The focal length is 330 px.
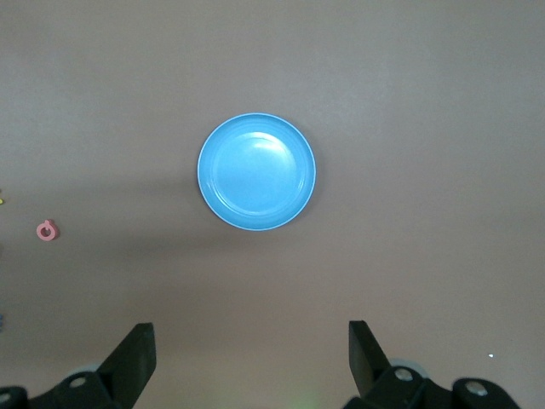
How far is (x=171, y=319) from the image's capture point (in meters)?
0.628

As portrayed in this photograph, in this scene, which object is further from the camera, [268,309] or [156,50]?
[268,309]

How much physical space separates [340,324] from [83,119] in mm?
591

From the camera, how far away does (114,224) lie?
0.590 m

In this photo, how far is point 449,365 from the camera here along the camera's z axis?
0.659m

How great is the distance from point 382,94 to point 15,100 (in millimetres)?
614

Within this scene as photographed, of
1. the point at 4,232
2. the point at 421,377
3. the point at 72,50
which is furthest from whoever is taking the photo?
the point at 4,232

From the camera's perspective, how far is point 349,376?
659 mm

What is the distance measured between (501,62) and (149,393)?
2.922 feet

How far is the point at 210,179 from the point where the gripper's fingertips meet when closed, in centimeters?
42.8

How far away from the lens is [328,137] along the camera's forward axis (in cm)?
56.6

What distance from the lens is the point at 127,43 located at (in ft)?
1.740

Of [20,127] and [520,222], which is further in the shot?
[520,222]

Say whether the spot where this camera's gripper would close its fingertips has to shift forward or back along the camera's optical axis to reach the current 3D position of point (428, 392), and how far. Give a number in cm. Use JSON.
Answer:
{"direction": "back", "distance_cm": 6.5}

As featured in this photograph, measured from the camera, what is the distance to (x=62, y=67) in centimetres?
53.6

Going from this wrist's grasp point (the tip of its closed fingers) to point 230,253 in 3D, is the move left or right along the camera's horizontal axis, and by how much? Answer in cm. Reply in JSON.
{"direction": "left", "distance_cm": 6.9}

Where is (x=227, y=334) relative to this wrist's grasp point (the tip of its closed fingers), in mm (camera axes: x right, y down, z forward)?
(-79, 189, 472)

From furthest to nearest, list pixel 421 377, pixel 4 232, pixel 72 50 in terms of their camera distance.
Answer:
pixel 4 232
pixel 72 50
pixel 421 377

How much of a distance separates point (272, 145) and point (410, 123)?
240mm

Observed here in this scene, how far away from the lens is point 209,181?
1.856ft

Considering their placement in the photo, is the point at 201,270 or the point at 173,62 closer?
the point at 173,62

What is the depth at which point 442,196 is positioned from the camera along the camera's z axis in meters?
0.589

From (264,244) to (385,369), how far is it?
0.493 metres

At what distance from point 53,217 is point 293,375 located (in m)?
0.543

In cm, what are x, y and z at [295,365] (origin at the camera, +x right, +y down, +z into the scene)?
(4.3, 31.8, 65.2)

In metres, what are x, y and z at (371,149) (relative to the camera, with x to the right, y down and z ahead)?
(0.169, -0.098, 0.571)

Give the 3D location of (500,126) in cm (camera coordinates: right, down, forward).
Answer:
(39.2, -13.8, 56.5)
